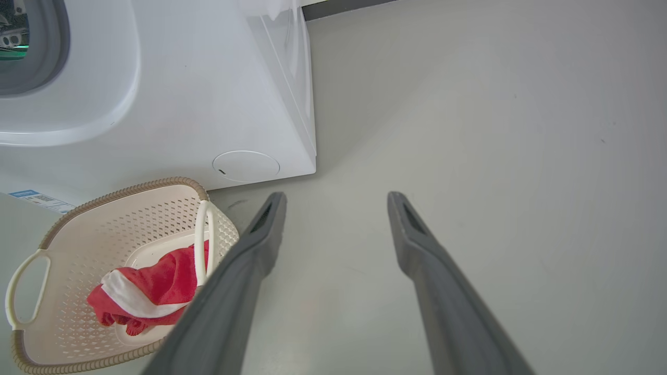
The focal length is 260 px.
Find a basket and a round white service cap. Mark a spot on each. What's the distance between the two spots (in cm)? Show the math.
Basket: at (68, 260), depth ≈ 42.0 cm
Round white service cap: at (245, 165), depth ≈ 45.6 cm
Difference in the image plane ≈ 34.2 cm
Depth difference = 45.6 - 42.0 = 3.6 cm
Total distance = √(difference in the image plane² + depth difference²) = √(34.2² + 3.6²) = 34.4 cm
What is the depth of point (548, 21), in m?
0.59
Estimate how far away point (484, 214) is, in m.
0.44
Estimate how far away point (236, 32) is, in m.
0.24
